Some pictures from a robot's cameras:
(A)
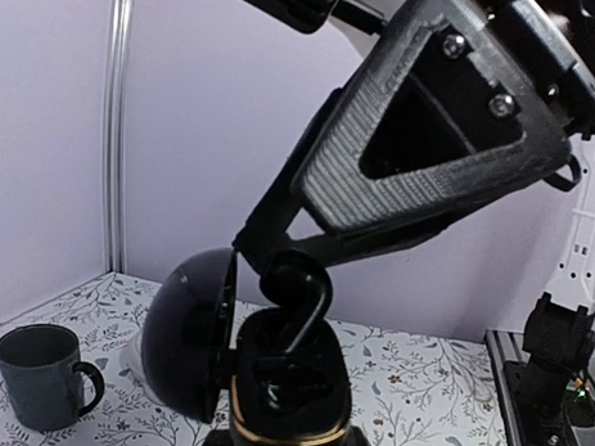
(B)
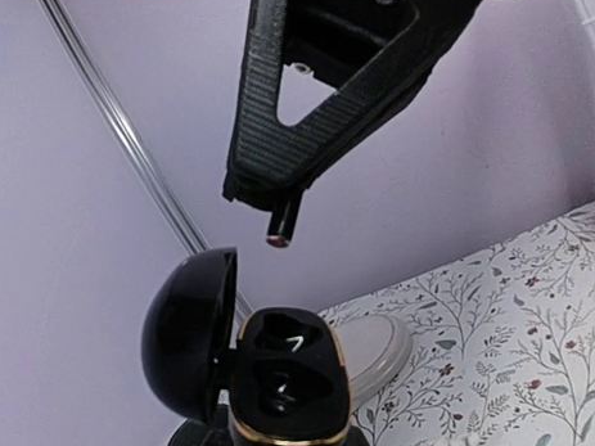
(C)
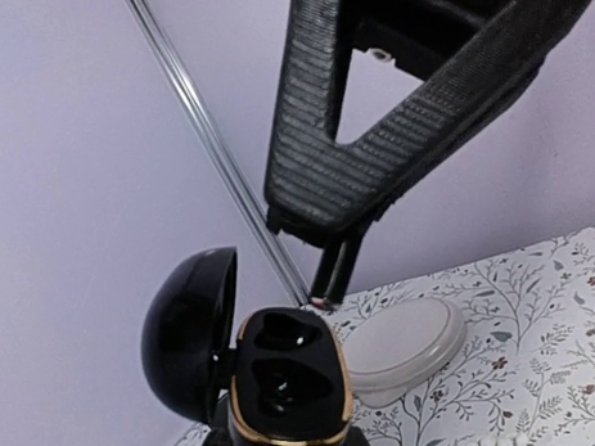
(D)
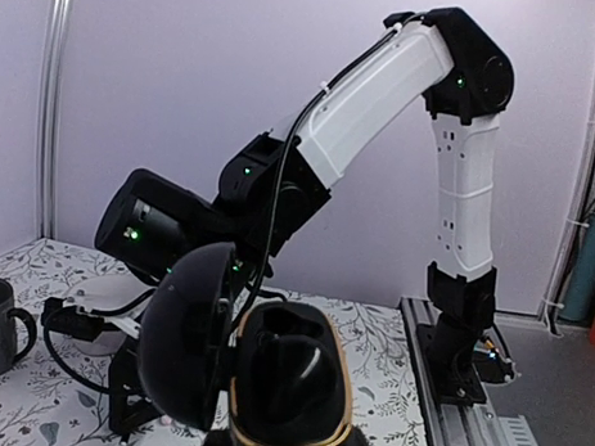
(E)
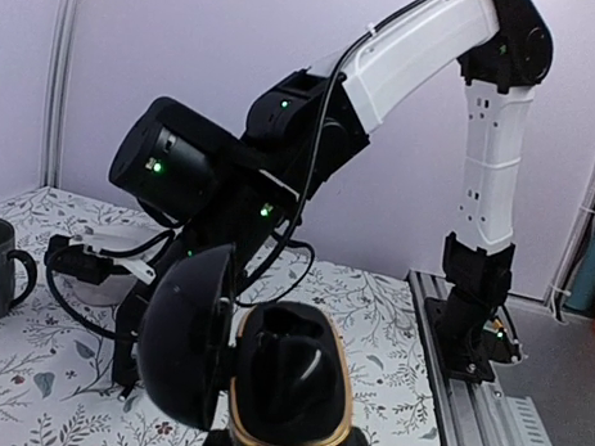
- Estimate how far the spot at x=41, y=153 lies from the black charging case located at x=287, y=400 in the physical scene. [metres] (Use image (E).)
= 0.877
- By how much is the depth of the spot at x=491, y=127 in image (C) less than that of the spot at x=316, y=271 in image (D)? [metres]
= 0.164
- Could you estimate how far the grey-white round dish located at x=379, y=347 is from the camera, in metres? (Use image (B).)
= 0.523
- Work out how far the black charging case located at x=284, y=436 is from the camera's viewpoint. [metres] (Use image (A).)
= 0.064
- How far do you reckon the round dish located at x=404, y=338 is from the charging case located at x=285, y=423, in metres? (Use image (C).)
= 0.485
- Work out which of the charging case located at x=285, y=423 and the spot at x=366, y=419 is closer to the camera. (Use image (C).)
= charging case located at x=285, y=423
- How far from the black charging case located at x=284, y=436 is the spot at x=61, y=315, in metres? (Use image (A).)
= 0.671
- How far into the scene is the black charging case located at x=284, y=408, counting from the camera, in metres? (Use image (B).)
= 0.070
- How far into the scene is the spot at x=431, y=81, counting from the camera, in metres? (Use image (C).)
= 0.075
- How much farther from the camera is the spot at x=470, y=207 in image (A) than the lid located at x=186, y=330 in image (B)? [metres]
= 0.032
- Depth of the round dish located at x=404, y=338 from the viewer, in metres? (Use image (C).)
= 0.520
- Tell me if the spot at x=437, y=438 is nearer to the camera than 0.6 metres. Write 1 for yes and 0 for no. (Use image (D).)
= 1
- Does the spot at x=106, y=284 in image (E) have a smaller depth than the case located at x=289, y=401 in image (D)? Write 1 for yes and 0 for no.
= 0
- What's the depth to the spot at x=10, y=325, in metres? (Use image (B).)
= 0.529
